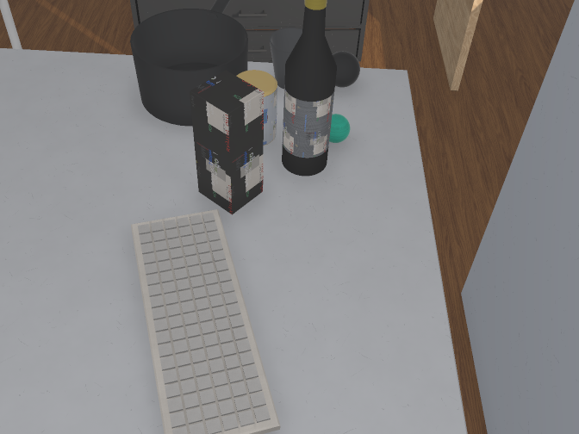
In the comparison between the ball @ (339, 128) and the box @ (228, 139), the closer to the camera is the box.
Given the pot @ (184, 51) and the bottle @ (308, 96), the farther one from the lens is the pot.
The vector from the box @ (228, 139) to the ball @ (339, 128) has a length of 26.2 centimeters.
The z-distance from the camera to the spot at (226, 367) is 79.5 centimeters.
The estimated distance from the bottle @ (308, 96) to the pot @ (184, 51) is 40.1 centimeters.
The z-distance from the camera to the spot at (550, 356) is 119.9 centimeters.
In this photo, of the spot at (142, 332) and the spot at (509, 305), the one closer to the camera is the spot at (142, 332).
